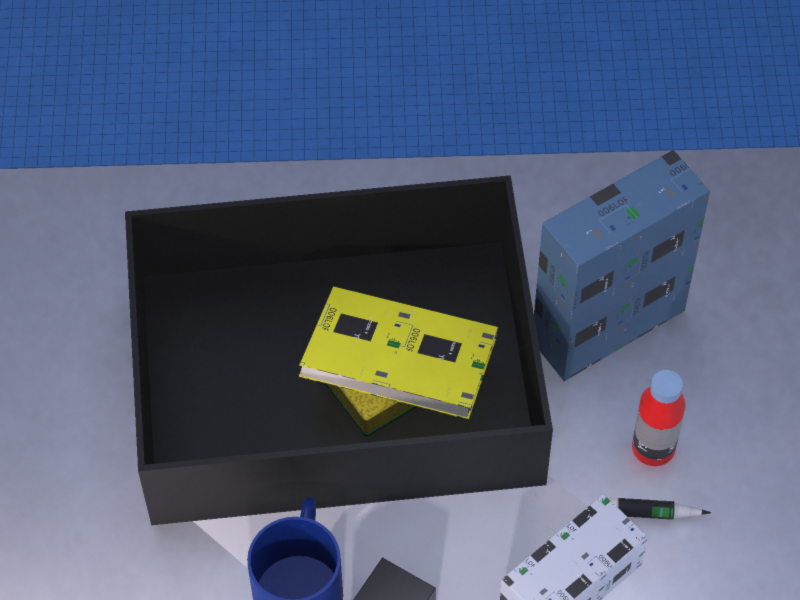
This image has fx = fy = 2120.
lens-to-box at (618, 264) distance (cm): 207
measured depth of the mug at (295, 560) (cm): 210
camera range to the spot at (289, 203) (cm): 219
the book at (399, 352) depth (from camera) (cm): 215
